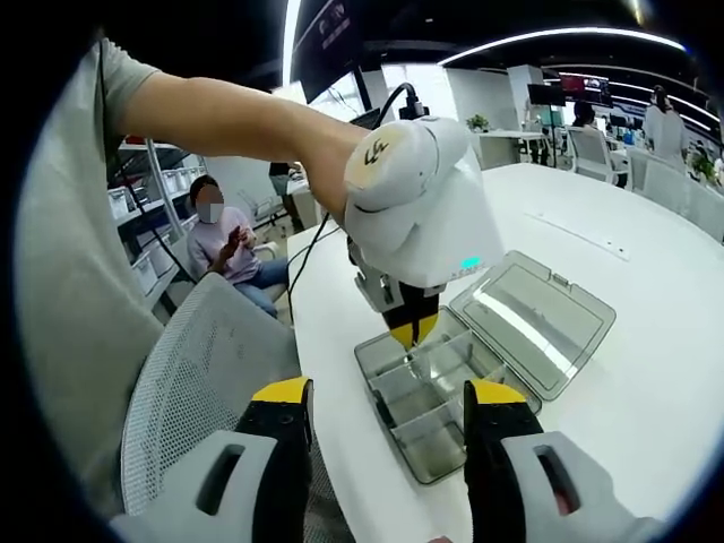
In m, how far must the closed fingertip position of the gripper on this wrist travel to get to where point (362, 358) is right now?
0.13

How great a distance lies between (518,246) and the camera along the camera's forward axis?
0.41m

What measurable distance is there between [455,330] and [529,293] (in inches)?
3.89

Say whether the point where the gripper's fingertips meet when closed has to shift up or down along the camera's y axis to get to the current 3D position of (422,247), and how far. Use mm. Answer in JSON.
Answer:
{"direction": "up", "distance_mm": 67}

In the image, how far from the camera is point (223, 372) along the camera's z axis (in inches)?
8.40

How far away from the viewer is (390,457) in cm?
17.8

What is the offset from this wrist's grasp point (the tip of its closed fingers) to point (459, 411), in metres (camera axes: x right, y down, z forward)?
(0.066, 0.075, 0.066)

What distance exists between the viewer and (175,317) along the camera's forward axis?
19.9 cm

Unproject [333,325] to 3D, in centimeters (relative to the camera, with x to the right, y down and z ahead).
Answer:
(-7.2, 7.7, 36.0)

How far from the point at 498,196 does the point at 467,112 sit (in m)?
4.75

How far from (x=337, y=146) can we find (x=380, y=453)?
266 millimetres

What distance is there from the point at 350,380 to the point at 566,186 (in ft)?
3.05

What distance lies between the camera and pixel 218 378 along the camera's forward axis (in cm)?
20.3

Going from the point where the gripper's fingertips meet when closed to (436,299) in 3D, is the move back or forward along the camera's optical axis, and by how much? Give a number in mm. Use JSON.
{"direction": "forward", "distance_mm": 75}

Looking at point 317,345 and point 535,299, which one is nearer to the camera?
point 535,299

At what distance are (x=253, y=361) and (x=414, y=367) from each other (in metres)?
0.20

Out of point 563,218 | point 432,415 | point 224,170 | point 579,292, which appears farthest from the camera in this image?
point 224,170

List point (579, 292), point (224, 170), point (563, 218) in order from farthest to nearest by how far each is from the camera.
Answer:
1. point (224, 170)
2. point (563, 218)
3. point (579, 292)

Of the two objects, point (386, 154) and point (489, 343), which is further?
point (489, 343)

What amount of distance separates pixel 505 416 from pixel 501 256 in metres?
0.07

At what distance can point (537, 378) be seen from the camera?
16.8 cm

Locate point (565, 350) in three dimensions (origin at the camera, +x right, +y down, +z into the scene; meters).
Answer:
(0.177, 0.071, 0.169)

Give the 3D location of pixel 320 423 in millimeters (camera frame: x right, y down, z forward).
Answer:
(-66, 166, 224)

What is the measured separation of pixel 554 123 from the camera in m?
2.36

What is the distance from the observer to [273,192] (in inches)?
138.49

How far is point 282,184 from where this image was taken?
311.4cm

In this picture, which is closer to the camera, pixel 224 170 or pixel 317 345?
pixel 317 345
